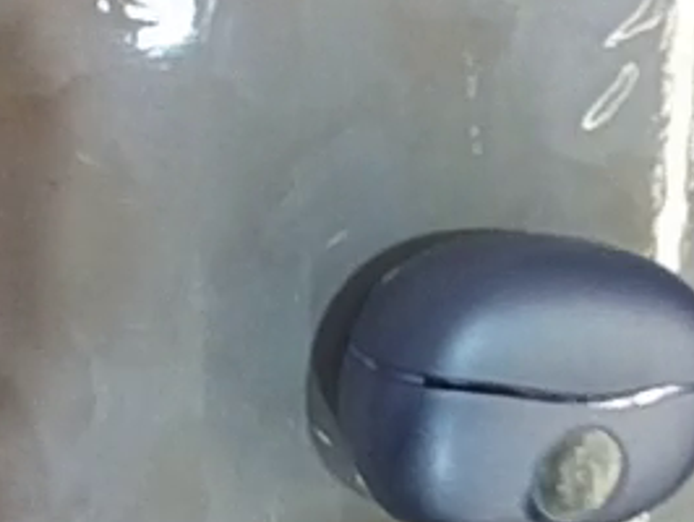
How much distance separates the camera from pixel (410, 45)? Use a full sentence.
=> Pixel (410, 45) is at a depth of 0.132 metres.
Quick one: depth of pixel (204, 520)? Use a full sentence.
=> Along the camera's viewing axis, pixel (204, 520) is 0.135 metres out.
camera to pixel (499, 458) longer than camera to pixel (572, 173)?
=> Nope
